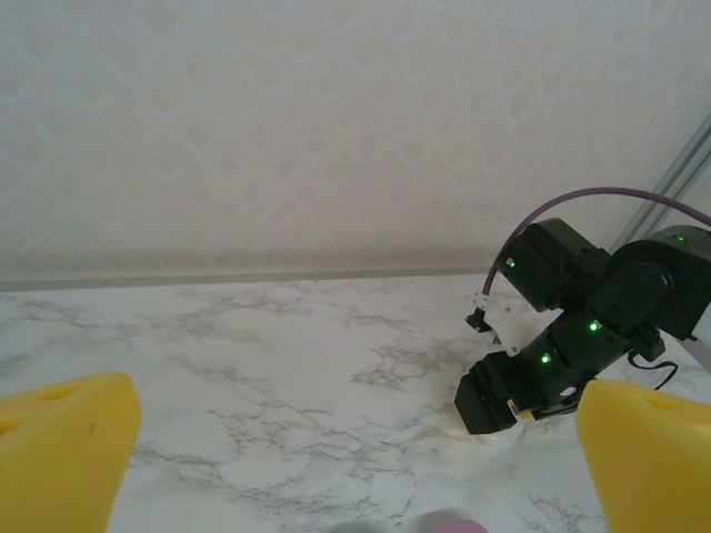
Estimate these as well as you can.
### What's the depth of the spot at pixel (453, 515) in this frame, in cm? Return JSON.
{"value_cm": 40.2}

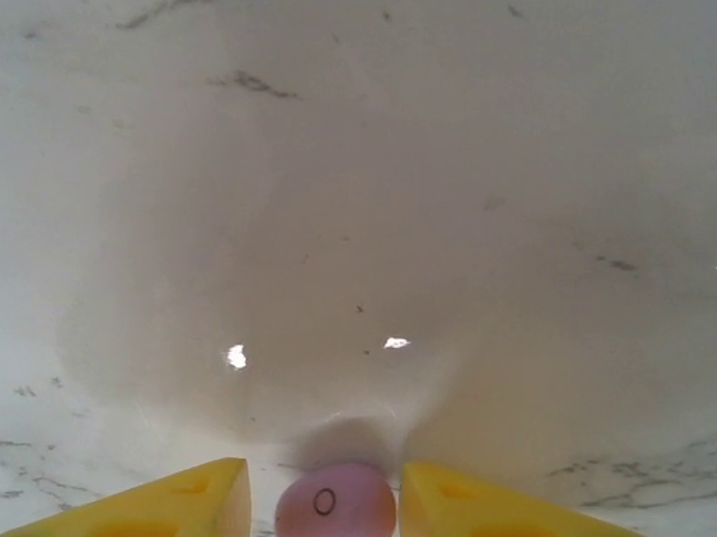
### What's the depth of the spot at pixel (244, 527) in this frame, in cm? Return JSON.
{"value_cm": 8.7}

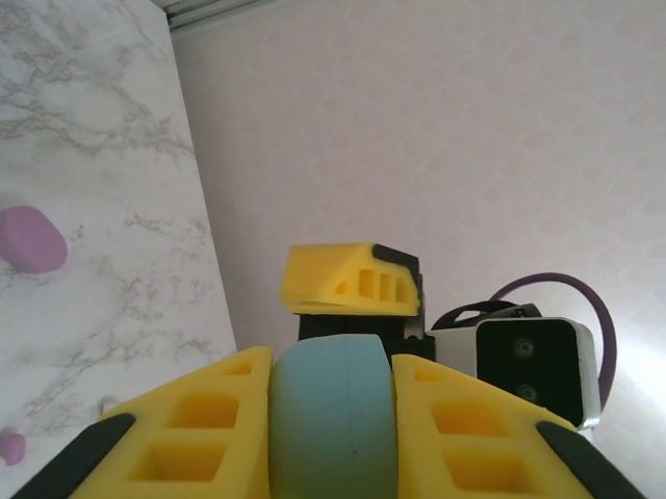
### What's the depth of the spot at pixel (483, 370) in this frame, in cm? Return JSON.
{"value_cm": 17.5}

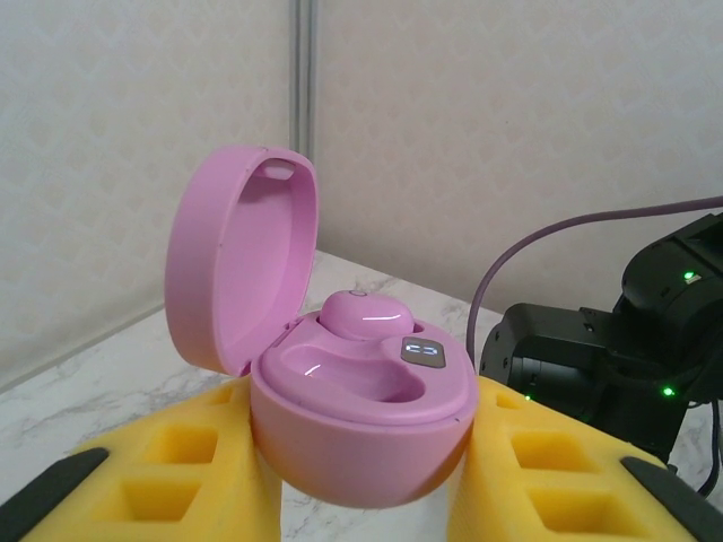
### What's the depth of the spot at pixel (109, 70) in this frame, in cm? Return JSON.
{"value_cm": 50.3}

